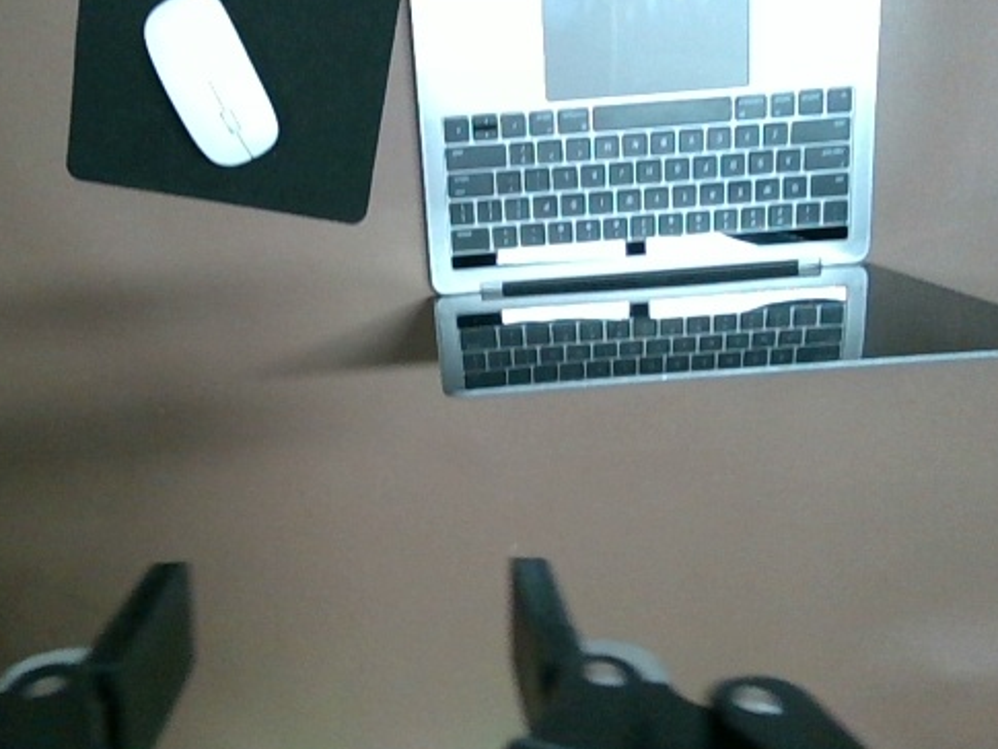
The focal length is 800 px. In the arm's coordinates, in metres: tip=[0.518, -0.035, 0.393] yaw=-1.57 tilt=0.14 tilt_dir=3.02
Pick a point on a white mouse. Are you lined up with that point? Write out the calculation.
White mouse: pixel (196, 50)
Spot straight below the gripper: (396, 254)
Offset right in the image ≈ -0.123 m
Offset up in the image ≈ 0.136 m
Image right, in the arm's axes = (cos(yaw), sin(yaw)) = (cos(-1.57), sin(-1.57)) = (0.001, -1.000)
Image up, in the arm's axes = (-sin(yaw), cos(yaw)) = (1.000, 0.001)
Move = offset right × image right + offset up × image up = -0.123 × (0.001, -1.000) + 0.136 × (1.000, 0.001) = (0.136, 0.123) m
Target = tip + move = (0.518, -0.035) + (0.136, 0.123) = (0.654, 0.088) m
Length of the move = √(0.136² + 0.123²) = 0.183 m
Lined up (within 0.02 m)? 0.183 ≥ 0.02, so no
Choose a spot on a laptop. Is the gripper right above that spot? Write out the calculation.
Laptop: pixel (649, 126)
Spot straight below the gripper: (396, 254)
Offset right in the image ≈ 0.169 m
Offset up in the image ≈ 0.084 m
Image right, in the arm's axes = (cos(yaw), sin(yaw)) = (cos(-1.57), sin(-1.57)) = (0.001, -1.000)
Image up, in the arm's axes = (-sin(yaw), cos(yaw)) = (1.000, 0.001)
Move = offset right × image right + offset up × image up = 0.169 × (0.001, -1.000) + 0.084 × (1.000, 0.001) = (0.084, -0.169) m
Target = tip + move = (0.518, -0.035) + (0.084, -0.169) = (0.602, -0.204) m
Length of the move = √(0.084² + (-0.169)²) = 0.189 m
Lined up (within 0.02 m)? 0.189 ≥ 0.02, so no
